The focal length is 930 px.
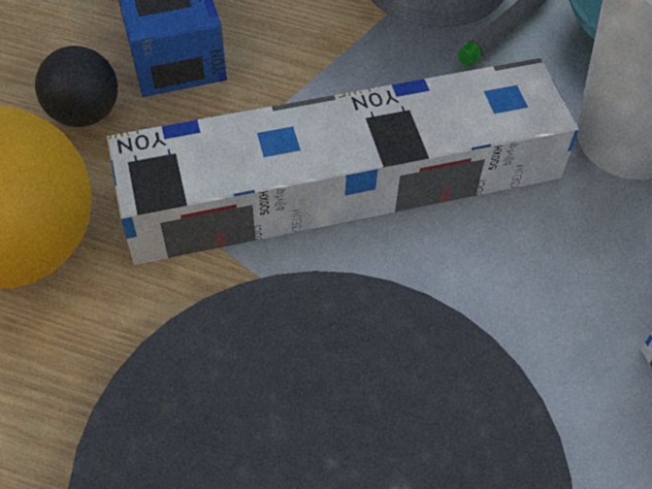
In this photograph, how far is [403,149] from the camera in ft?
1.378

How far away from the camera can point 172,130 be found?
42.4cm

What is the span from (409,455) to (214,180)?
0.143 meters

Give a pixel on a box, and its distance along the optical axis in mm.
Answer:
(338, 158), 416 mm

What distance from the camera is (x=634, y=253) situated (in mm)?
438

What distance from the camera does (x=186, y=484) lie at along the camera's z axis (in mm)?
369

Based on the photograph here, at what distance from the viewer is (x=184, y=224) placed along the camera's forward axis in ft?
1.353

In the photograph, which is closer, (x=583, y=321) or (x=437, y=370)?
(x=437, y=370)

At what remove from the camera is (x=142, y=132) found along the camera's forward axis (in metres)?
0.423

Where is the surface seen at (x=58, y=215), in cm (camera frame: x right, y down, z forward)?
(-11.0, -1.2, 38.3)

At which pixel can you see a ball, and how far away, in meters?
(76, 86), 0.443 meters

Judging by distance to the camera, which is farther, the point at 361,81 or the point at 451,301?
the point at 361,81

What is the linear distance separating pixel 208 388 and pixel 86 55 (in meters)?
0.176

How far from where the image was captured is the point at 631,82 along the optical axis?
40.8cm

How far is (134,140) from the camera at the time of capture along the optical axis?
42.0cm

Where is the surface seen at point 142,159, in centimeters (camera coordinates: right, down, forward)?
(-8.1, -3.8, 41.4)

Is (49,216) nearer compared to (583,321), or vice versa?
(49,216)

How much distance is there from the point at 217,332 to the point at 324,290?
0.050 meters

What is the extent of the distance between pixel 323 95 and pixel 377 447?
196mm
